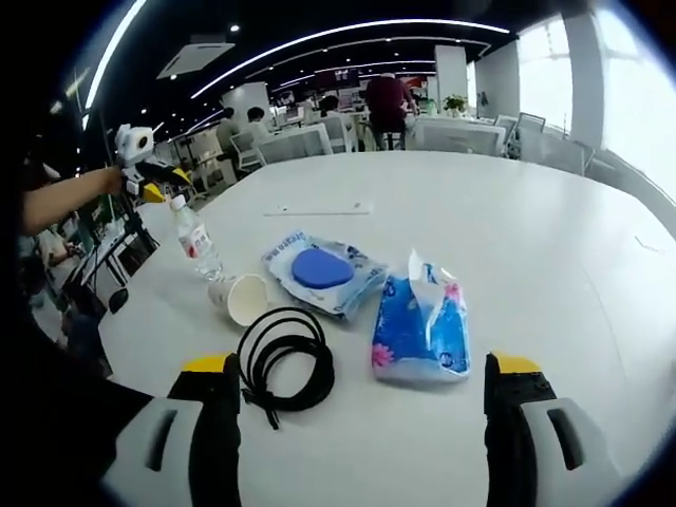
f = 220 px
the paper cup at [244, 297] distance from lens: 11.4 inches
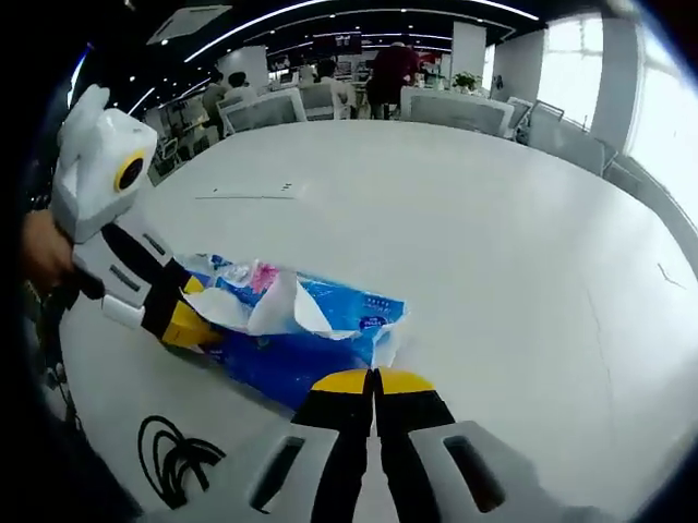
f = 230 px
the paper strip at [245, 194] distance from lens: 15.8 inches
